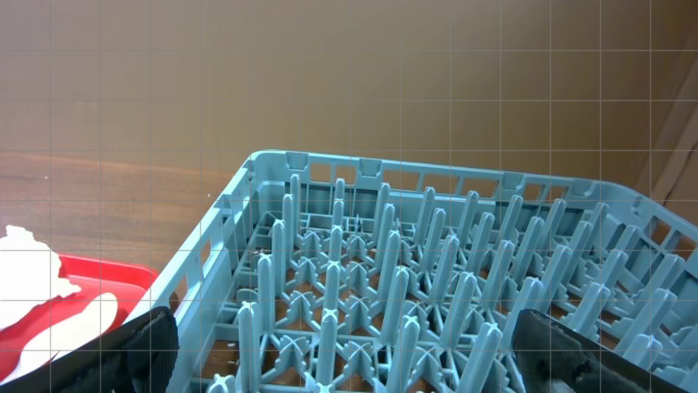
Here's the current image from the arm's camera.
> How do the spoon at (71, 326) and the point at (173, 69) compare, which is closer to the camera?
The spoon at (71, 326), I think.
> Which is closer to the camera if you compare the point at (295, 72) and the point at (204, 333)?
I'd say the point at (204, 333).
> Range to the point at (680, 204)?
Roughly 53.9 cm.
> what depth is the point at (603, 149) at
Looks like 57.9 cm.
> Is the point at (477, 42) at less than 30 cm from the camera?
no
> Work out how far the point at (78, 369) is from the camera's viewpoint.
Around 6.1 cm.
